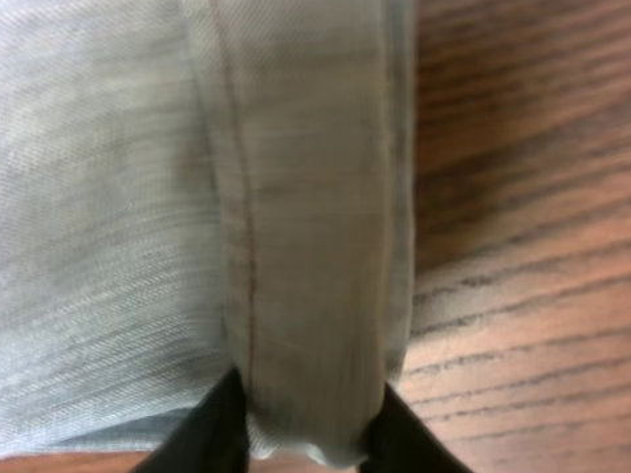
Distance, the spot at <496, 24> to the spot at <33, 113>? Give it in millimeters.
82 mm

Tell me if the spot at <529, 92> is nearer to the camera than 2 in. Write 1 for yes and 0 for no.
0

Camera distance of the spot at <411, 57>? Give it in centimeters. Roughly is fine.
7 cm

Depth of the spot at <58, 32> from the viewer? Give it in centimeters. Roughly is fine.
7 cm

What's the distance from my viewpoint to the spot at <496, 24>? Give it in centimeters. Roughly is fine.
7 cm

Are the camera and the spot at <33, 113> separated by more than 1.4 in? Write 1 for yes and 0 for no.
1

